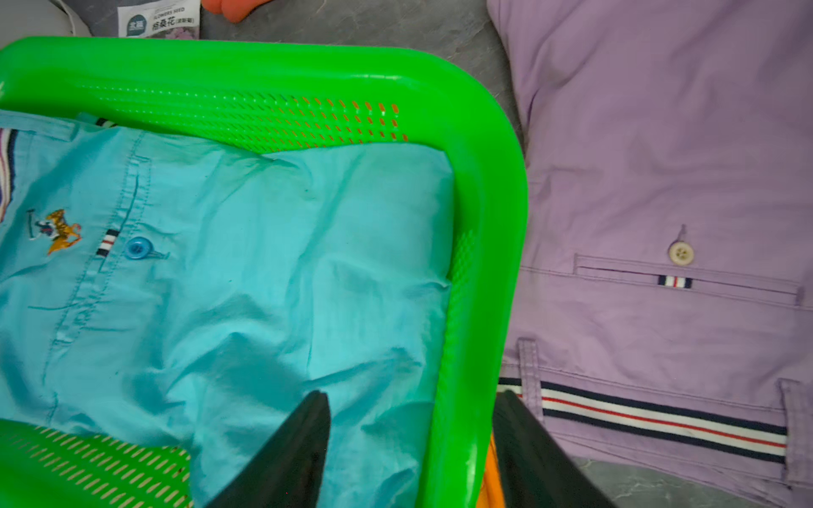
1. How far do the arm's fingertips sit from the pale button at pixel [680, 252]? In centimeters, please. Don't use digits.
Twenty-one centimetres
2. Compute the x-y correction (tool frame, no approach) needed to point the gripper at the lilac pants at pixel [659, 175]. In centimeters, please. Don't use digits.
Right seventeen centimetres, up four centimetres
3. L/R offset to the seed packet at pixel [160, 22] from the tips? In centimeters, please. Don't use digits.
Left twenty-seven centimetres
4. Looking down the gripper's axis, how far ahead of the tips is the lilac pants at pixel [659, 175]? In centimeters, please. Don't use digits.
Thirteen centimetres
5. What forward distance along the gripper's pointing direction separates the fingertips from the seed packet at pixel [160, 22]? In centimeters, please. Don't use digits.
Thirty-one centimetres
